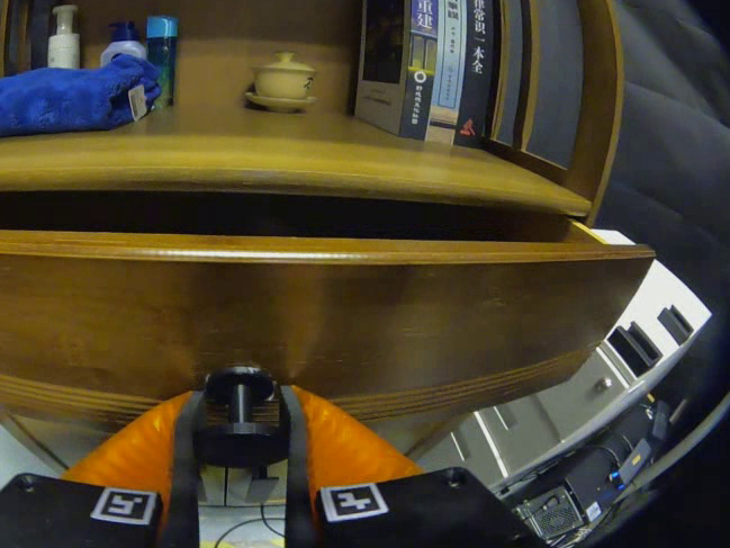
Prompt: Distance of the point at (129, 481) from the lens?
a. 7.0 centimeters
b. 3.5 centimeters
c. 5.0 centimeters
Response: a

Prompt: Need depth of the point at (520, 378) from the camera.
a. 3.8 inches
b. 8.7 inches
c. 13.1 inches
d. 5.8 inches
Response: b

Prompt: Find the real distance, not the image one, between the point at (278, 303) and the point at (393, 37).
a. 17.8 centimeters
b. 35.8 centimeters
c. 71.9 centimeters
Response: b

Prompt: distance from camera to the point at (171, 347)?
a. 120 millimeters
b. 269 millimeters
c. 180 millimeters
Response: a

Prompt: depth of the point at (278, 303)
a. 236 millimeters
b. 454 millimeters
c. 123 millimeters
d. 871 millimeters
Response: c

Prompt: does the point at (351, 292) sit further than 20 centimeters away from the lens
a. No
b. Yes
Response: a

